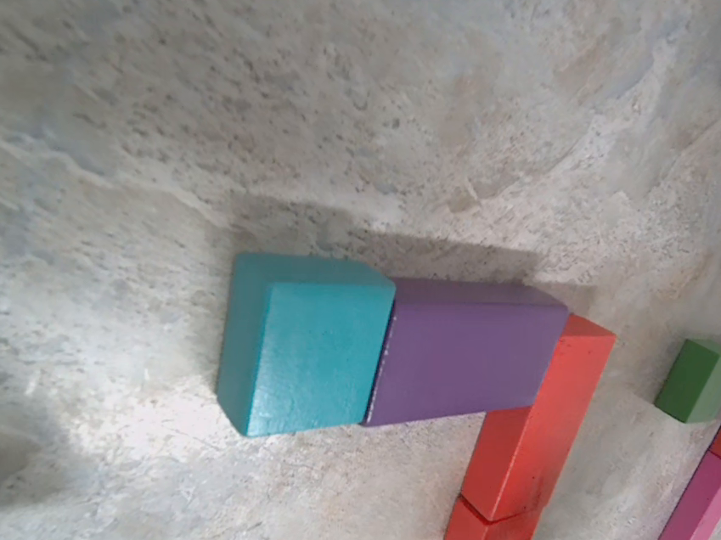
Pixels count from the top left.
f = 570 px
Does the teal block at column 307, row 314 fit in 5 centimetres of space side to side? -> Yes.
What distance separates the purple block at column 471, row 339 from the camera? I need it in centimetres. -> 13.1 centimetres.
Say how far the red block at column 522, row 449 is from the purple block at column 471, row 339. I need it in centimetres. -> 4.9 centimetres.
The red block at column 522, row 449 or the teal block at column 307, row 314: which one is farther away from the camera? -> The red block.
